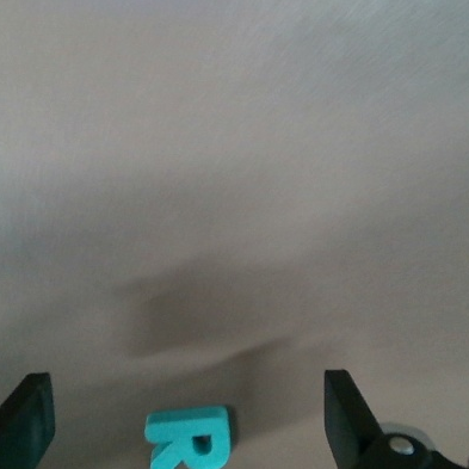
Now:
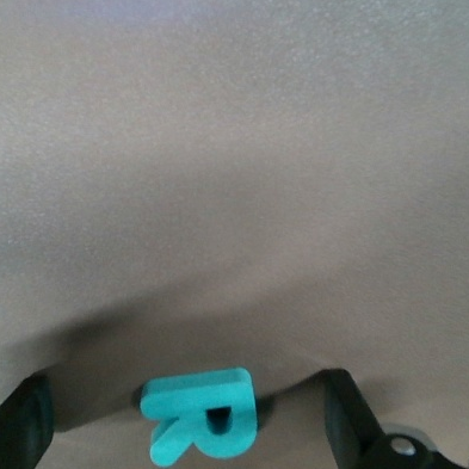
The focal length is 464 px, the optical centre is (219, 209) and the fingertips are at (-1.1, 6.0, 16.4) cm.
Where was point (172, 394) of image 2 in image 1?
[166, 425]
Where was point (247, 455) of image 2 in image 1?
out of view
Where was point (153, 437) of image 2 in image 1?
[152, 456]
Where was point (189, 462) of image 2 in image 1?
out of view
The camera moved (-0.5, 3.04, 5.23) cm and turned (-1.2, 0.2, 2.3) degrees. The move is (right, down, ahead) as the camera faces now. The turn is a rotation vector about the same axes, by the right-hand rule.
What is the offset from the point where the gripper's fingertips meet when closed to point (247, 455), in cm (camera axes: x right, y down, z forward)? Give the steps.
Same point in image 1: out of view, so can't triangulate
Depth ≈ 14.9 cm
Right of the camera = (x - centre x) * depth / focal length = (247 - 219) * 14.9 / 464 = 0.9 cm
Down from the camera = (y - centre y) * depth / focal length = (455 - 209) * 14.9 / 464 = 7.9 cm
From the fingertips = (right, down, depth) - fingertips = (0.9, 7.9, 14.9) - (-1.1, 6.0, 16.4) = (2.0, 1.9, -1.5) cm
Would the fingertips close on that exact spot? no
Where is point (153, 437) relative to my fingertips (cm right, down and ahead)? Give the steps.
Same point in image 1: (152, 456)
Lens distortion: small, but the point shifts too little to triangulate reliably
Depth ≈ 14.5 cm
Right of the camera = (x - centre x) * depth / focal length = (153 - 219) * 14.5 / 464 = -2.1 cm
Down from the camera = (y - centre y) * depth / focal length = (437 - 209) * 14.5 / 464 = 7.1 cm
From the fingertips = (right, down, depth) - fingertips = (-2.1, 7.1, 14.5) - (-1.1, 6.0, 16.4) = (-1.0, 1.1, -1.9) cm
Would the fingertips close on that exact spot? yes
